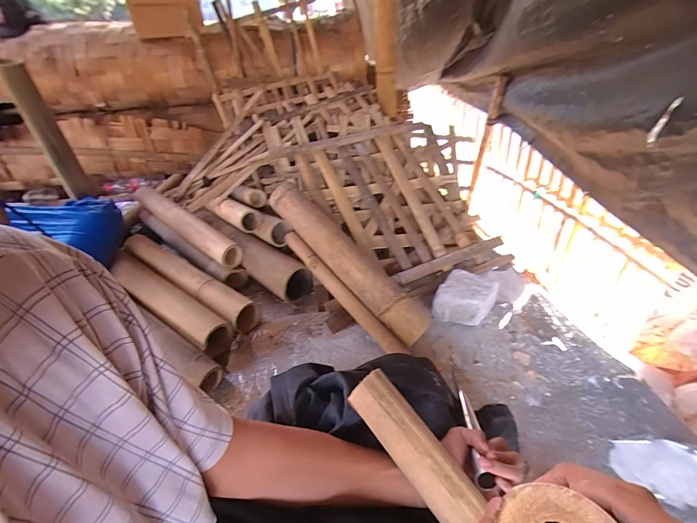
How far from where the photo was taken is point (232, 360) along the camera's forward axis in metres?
0.76

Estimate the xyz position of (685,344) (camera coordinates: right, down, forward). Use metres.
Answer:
(1.032, 0.253, 1.041)

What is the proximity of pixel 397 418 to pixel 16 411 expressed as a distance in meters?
0.38

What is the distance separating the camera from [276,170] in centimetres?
109.6

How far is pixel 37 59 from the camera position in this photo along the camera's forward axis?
112.3 centimetres

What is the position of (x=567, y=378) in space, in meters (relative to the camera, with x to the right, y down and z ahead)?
(0.451, 0.241, 0.699)

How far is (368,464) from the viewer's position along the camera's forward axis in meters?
0.44

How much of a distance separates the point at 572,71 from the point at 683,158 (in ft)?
1.95

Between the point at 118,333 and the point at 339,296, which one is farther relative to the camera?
the point at 339,296

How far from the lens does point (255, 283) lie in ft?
3.11

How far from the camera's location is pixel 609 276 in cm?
151.3

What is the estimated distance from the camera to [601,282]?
1.54 metres

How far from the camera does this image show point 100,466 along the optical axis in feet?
0.82

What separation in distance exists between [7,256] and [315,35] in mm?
1479

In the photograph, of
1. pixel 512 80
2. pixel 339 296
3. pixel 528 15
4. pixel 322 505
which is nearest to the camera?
pixel 322 505

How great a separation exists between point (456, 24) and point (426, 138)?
3.592ft

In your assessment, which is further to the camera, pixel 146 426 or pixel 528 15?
pixel 528 15

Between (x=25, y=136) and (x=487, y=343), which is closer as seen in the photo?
(x=487, y=343)

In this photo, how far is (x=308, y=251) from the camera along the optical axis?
2.854 feet

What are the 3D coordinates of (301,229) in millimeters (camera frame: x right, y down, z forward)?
(-120, -81, 870)

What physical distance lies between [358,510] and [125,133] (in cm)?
147.6

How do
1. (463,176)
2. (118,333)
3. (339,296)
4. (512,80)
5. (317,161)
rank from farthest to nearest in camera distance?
(463,176), (512,80), (317,161), (339,296), (118,333)

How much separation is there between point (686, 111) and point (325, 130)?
0.98 meters
